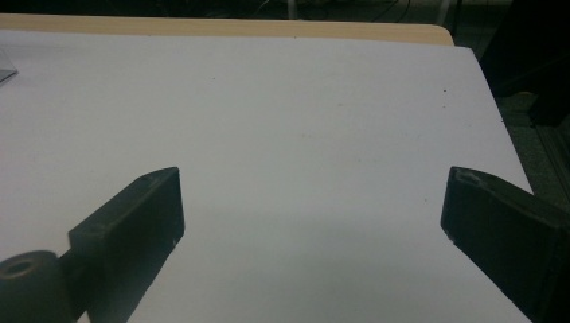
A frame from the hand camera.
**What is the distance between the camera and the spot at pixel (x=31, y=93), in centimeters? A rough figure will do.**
32 cm

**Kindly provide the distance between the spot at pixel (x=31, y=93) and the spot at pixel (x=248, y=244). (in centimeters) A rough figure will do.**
32 cm

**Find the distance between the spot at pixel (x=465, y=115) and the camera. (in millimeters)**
253 mm

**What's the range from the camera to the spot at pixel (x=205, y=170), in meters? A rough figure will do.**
0.23 m

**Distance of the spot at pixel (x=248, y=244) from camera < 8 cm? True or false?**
false

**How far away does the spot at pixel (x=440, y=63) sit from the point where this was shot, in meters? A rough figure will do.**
0.30 m

